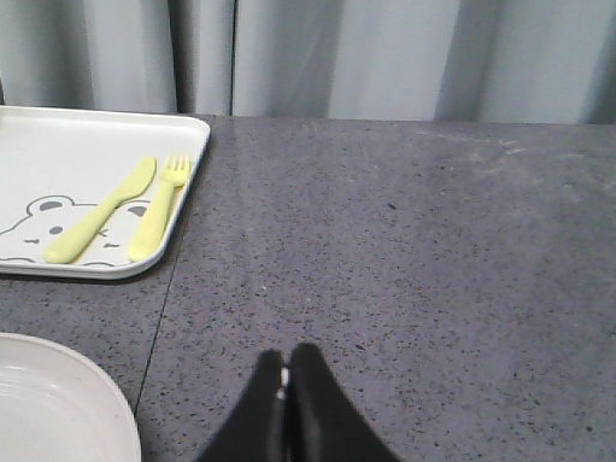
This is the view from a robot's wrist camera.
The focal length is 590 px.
- camera depth of pixel column 151, row 426 (inches): 12.0
- excess range of pixel column 440, row 42 relative to pixel column 321, row 450 (inches): 21.7
- depth at pixel column 193, row 161 (inches): 21.4
- pixel column 17, row 417 depth value (inches): 11.7
